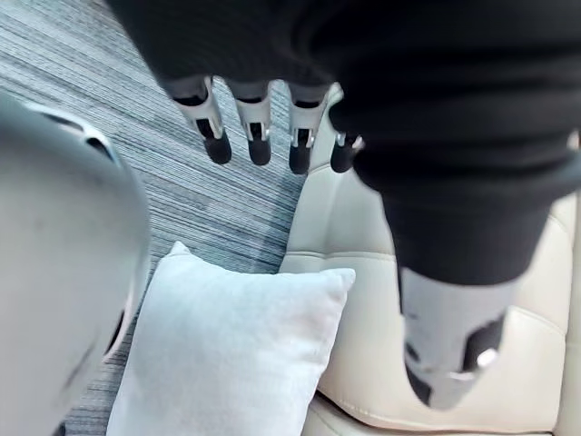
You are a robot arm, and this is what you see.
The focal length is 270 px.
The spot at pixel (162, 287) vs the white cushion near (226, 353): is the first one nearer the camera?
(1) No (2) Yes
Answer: (1) No
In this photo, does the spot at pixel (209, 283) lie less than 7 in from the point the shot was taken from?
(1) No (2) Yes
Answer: (1) No
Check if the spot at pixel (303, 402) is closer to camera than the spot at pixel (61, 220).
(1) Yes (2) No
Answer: (2) No
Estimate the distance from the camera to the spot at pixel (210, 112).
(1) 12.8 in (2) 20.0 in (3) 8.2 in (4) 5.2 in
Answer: (4) 5.2 in
